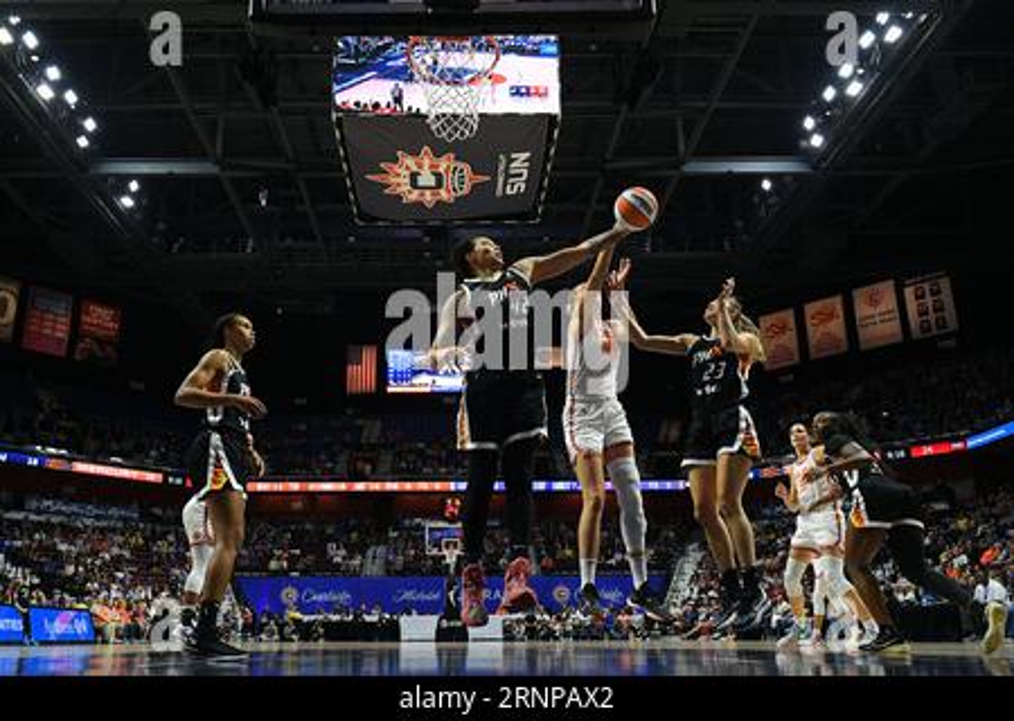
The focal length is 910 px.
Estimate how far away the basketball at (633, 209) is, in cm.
543.8
